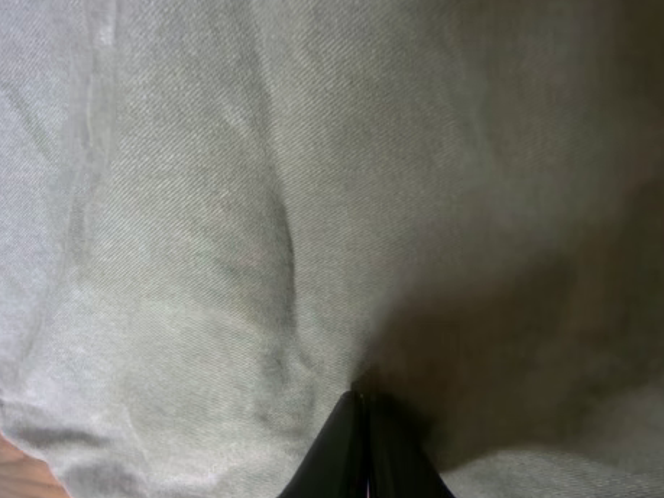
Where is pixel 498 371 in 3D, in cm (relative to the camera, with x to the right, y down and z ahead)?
(3.0, 2.2, 8.4)

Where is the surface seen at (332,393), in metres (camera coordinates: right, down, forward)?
(0.000, 0.030, 0.100)

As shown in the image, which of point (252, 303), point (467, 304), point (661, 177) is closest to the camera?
point (661, 177)

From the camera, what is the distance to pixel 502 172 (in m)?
0.069

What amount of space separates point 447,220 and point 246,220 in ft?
0.133

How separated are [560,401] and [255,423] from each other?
2.80 inches

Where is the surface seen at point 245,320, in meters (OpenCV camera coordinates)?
(-0.019, 0.016, 0.104)

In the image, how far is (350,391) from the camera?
0.093 metres

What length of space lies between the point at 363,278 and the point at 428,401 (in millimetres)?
28

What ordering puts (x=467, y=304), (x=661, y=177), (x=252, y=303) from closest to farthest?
(x=661, y=177), (x=467, y=304), (x=252, y=303)

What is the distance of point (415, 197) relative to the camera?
0.252 feet

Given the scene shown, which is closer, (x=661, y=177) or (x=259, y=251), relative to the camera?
(x=661, y=177)

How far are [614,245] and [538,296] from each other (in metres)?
0.014

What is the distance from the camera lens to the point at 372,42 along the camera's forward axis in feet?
0.225

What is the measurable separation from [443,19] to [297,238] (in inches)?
1.84

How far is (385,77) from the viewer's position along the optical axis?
70mm

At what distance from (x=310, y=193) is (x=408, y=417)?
0.049m

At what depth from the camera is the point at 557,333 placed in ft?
0.253

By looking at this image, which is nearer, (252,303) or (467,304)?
(467,304)

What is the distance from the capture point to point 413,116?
7.1 cm

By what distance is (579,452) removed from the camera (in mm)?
84

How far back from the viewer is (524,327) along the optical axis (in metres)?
0.079

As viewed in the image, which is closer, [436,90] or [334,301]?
[436,90]
